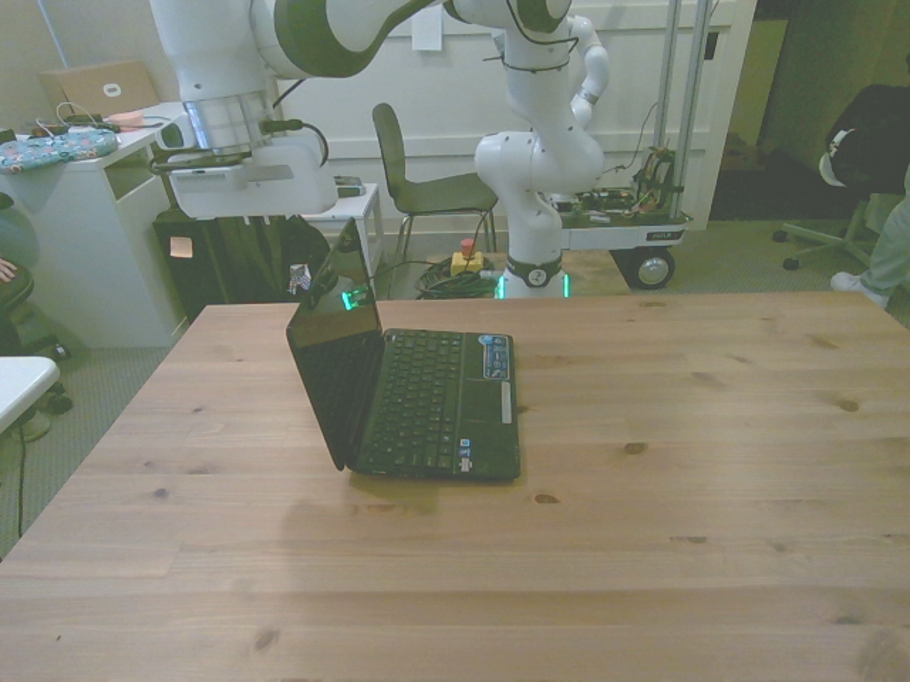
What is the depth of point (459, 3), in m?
0.844
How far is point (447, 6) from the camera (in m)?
0.866
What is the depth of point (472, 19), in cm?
85.8
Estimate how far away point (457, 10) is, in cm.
86.0
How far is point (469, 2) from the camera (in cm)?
82.8
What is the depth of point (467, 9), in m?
0.843
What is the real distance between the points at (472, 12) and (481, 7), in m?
0.022
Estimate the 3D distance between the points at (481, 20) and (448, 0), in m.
0.059
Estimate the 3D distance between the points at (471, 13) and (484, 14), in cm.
2.6
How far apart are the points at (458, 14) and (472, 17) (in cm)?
3.0
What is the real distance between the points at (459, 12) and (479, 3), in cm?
5.3
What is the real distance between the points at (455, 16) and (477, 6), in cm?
6.2
